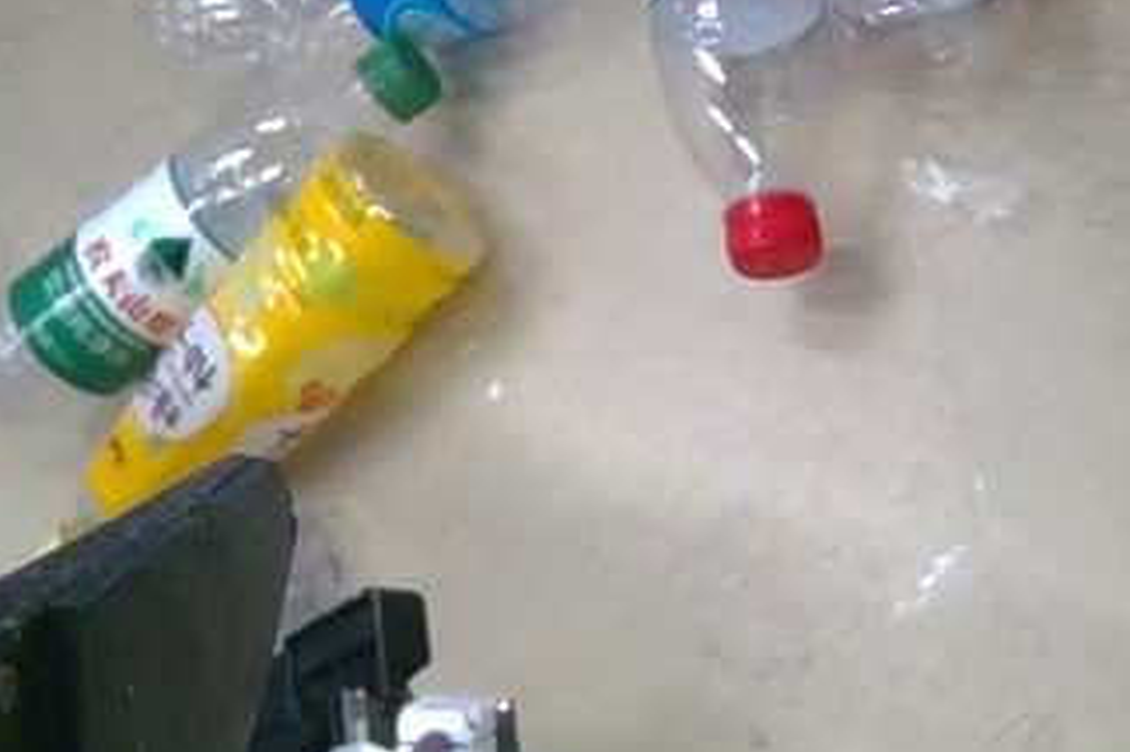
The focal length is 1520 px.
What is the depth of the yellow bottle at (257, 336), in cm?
54.4
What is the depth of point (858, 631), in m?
0.49
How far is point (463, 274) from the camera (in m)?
0.56
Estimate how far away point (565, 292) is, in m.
0.57
